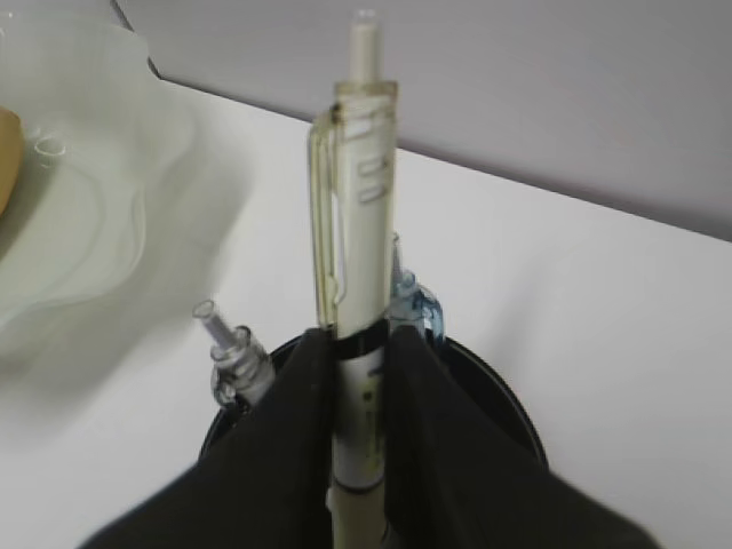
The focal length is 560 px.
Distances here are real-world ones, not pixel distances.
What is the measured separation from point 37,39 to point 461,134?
23.6 cm

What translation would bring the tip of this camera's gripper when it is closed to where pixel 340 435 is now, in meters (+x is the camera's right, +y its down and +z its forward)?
(-0.004, 0.011, -0.007)

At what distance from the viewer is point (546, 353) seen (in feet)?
0.743

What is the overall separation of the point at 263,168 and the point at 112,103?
0.309 ft

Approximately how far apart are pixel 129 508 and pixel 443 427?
186 millimetres

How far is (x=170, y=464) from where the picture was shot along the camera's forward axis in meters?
0.223

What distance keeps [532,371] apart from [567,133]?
10.1cm

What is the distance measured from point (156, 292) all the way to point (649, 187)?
0.745ft

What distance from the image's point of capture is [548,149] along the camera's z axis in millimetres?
254

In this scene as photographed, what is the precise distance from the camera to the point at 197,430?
22.8 cm

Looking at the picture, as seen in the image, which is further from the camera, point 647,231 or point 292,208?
point 292,208

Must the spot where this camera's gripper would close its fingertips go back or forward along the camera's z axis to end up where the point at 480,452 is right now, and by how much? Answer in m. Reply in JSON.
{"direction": "back", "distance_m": 0.047}

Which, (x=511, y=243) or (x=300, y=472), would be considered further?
(x=511, y=243)

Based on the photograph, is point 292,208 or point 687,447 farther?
point 292,208

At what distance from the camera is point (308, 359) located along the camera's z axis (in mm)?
102

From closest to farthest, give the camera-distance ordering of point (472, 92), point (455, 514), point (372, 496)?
point (455, 514)
point (372, 496)
point (472, 92)

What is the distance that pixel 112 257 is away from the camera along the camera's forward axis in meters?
0.278

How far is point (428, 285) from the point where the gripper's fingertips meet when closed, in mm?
128

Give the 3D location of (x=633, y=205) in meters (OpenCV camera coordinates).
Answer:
(0.123, -0.022, 0.262)

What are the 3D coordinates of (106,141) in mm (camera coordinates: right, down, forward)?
(-145, -62, 315)

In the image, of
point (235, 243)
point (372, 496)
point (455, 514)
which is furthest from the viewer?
point (235, 243)

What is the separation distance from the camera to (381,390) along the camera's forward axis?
0.369ft

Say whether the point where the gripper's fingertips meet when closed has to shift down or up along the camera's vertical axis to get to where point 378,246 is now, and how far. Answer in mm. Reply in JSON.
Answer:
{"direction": "up", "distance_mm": 27}

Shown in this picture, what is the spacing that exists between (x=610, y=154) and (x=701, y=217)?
0.173 ft

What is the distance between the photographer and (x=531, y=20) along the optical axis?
19.8 centimetres

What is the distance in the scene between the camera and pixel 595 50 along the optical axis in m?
0.199

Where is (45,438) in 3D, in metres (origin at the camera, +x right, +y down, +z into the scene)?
(-0.134, 0.077, 0.234)
